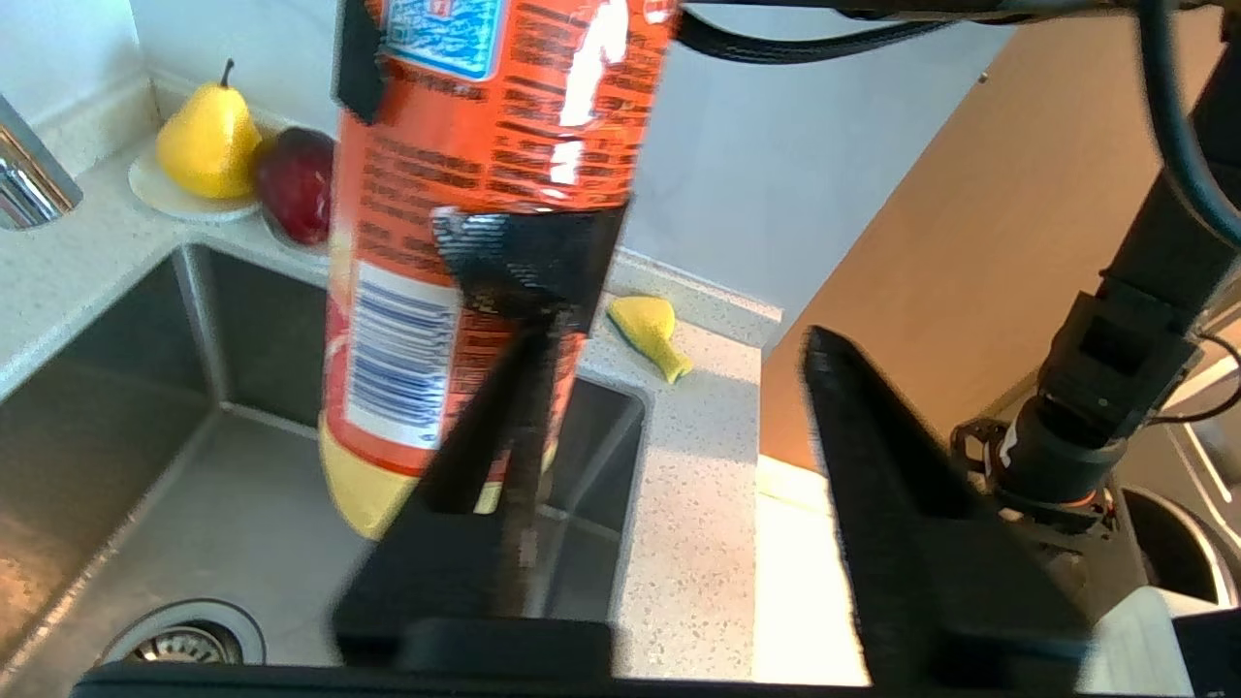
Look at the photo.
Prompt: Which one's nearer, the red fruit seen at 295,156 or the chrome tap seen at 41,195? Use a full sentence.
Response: Checking the red fruit seen at 295,156 against the chrome tap seen at 41,195, the one with less depth is the chrome tap.

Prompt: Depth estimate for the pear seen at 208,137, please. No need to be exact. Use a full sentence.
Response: Seen from the camera, the pear seen at 208,137 lies at a depth of 0.47 m.

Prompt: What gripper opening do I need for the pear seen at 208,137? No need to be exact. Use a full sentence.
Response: The breadth of the pear seen at 208,137 is about 0.07 m.

